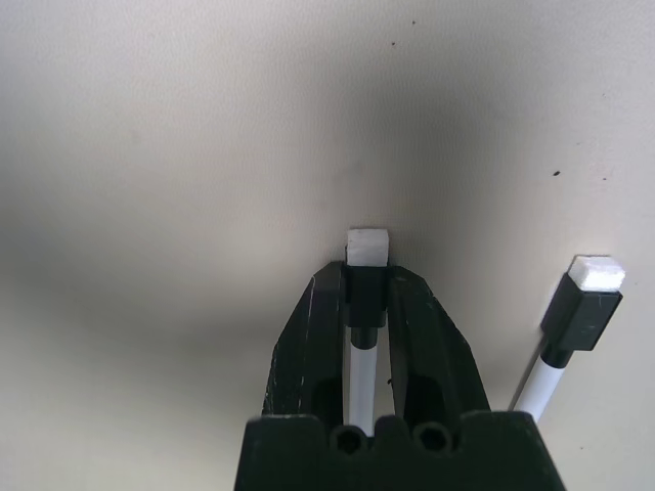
The image puts the white pen @ [366, 249] at a depth of 11.3 cm.
Point [557, 161] is at a depth of 10.1 cm.
Between point [436, 19] and point [31, 354], the one that comes first in depth is point [436, 19].
